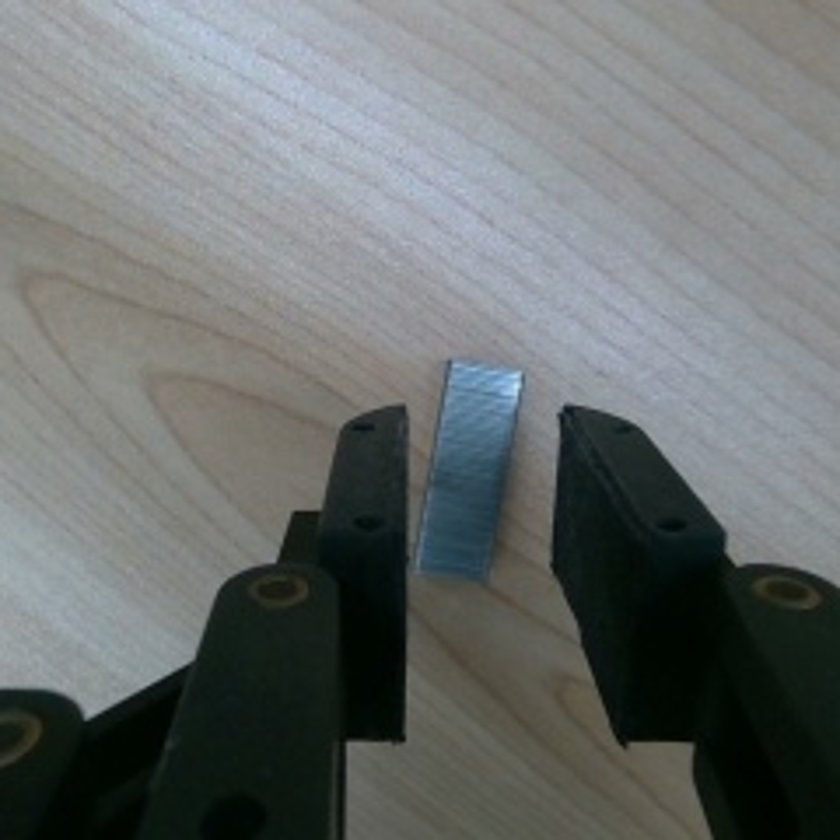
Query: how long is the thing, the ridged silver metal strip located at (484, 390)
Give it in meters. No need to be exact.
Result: ~0.03m.
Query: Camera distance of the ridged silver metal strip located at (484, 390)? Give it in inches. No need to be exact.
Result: ~5in.
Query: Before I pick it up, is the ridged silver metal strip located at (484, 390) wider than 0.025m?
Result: No.
